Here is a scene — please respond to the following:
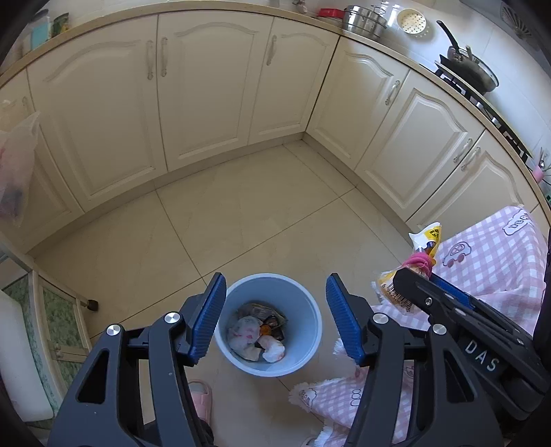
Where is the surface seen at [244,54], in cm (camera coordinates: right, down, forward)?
(-11.2, -61.9, 59.0)

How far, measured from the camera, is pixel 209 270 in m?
0.717

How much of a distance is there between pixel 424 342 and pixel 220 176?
100.0 centimetres

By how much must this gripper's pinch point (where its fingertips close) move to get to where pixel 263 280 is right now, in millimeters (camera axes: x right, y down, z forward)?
(-27, 99, 362)

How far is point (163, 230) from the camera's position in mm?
757

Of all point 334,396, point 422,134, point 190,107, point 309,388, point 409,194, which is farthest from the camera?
point 409,194

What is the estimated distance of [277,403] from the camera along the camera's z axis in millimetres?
496

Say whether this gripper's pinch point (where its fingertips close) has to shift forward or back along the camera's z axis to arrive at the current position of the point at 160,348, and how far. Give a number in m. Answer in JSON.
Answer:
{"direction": "back", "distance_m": 0.075}

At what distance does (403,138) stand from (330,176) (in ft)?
1.565

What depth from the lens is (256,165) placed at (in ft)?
3.506

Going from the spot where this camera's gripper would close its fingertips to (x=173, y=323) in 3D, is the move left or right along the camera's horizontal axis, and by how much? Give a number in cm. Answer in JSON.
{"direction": "left", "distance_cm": 3.9}

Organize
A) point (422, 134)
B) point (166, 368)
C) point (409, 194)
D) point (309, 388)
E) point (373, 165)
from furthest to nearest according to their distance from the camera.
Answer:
point (373, 165)
point (409, 194)
point (422, 134)
point (309, 388)
point (166, 368)

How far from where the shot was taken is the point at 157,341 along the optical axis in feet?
0.189

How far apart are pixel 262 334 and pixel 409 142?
0.971 m

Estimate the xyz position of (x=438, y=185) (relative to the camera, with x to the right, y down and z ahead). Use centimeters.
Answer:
(73.3, -17.2, 73.6)

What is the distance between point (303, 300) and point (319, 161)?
92.8cm

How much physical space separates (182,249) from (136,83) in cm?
60.8

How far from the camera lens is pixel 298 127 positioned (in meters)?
1.173

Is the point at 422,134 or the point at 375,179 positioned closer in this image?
the point at 422,134

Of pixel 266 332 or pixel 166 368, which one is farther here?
pixel 266 332

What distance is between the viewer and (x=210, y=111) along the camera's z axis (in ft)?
2.378

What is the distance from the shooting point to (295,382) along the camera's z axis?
0.550 metres

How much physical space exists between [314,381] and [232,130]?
105.3 cm

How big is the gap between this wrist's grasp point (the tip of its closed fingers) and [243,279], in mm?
356

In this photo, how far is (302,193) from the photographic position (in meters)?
1.024

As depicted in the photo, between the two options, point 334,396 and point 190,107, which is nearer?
point 334,396

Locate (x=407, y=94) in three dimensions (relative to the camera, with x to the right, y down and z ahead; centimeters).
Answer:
(56.8, -55.8, 65.5)
